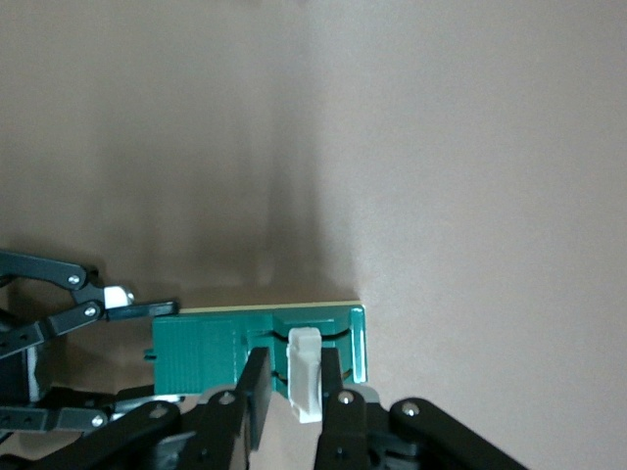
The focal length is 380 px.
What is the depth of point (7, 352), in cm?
18.6
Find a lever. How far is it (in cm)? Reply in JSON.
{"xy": [305, 378], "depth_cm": 14.2}
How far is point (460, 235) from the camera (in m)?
0.241
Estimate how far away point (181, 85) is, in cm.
23.7
